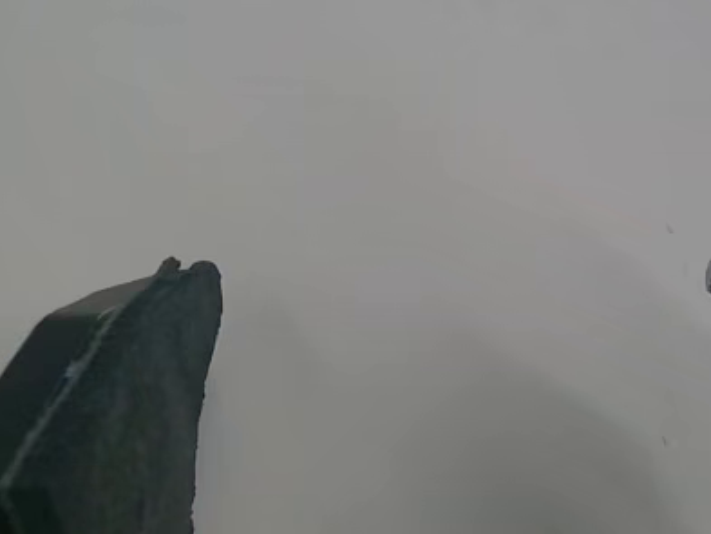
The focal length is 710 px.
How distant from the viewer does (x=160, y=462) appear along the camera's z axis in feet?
0.25

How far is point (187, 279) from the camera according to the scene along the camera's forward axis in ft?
0.30

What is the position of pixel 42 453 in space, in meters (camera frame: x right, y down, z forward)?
(-0.024, 0.015, 0.058)

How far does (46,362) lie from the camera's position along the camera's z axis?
65 millimetres

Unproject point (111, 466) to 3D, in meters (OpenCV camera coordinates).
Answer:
(-0.022, 0.018, 0.065)

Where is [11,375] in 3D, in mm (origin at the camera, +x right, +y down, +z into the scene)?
(-30, 9, 65)

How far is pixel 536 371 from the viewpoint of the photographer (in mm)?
115

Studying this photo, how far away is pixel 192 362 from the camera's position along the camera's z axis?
8.9cm

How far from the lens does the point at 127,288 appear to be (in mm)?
81

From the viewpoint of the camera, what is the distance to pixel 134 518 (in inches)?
2.71

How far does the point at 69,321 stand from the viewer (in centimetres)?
7.0

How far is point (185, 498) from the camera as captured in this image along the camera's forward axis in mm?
82
